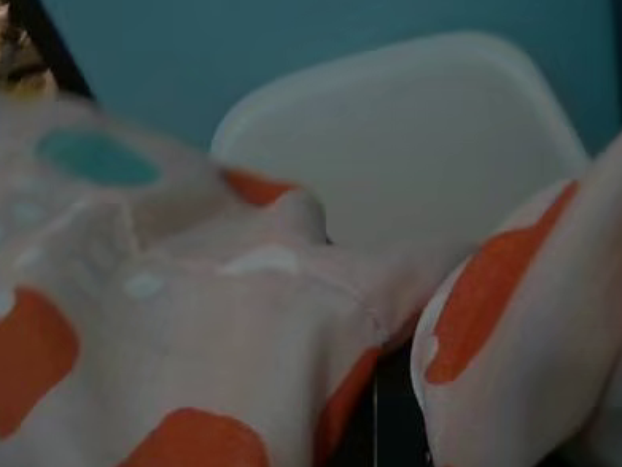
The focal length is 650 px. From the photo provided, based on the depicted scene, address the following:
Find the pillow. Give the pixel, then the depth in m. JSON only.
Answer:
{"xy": [107, 424], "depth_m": 0.083}

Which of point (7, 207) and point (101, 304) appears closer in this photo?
point (101, 304)

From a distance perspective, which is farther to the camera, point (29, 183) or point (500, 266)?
point (29, 183)

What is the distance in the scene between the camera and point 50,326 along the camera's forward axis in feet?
0.313

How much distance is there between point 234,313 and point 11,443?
0.107 feet

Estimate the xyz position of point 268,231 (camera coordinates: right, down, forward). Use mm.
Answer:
(-8, 0, 118)

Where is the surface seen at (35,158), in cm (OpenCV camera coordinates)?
(-5.5, -1.5, 13.7)

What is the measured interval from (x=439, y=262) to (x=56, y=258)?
0.197 ft

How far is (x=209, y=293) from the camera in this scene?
3.88 inches

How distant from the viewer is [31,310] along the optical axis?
9.8cm

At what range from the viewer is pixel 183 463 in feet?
0.243

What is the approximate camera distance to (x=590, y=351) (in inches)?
2.25

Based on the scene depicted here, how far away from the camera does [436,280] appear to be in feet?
0.306

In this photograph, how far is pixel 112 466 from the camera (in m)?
0.079

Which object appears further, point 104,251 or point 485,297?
point 104,251

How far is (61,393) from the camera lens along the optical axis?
0.087 metres

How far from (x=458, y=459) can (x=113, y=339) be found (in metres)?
0.054

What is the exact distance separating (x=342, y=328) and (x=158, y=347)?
27 millimetres
